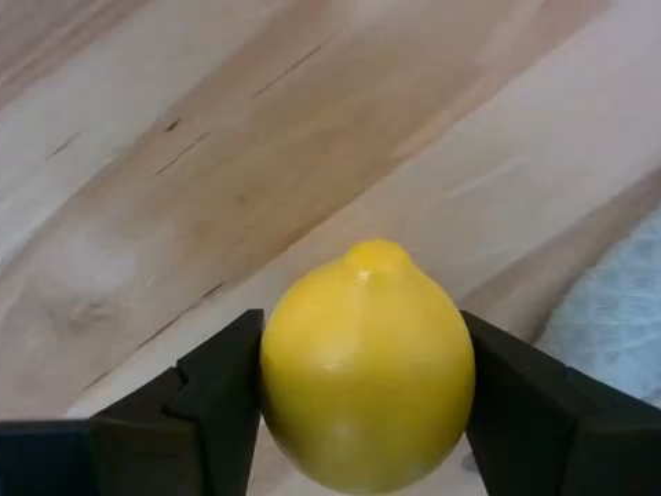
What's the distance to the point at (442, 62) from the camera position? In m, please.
Its depth is about 0.101 m.

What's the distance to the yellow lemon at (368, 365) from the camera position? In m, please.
Its depth is about 0.073 m.

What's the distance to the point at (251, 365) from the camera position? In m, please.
Its depth is about 0.086 m.

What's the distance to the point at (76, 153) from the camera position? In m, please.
Its depth is about 0.098 m.

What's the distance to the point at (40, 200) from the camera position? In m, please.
Its depth is about 0.101 m.

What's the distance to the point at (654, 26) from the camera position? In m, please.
Its depth is about 0.104 m.

